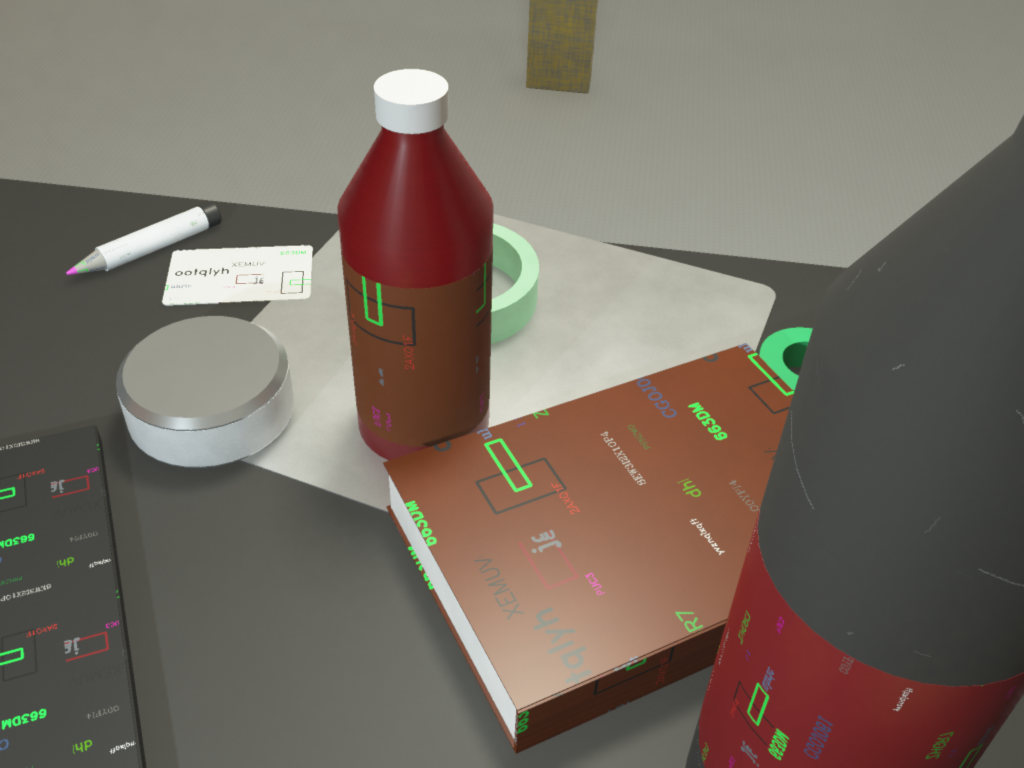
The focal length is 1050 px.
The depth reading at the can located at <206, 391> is 52 cm.
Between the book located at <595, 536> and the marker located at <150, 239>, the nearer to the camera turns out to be the book.
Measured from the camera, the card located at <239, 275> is 64 cm away.
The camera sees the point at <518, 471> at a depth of 49 cm.
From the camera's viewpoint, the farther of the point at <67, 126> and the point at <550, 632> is the point at <67, 126>.
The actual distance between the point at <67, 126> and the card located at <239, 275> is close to 183 cm.
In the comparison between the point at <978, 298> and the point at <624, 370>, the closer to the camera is the point at <978, 298>.
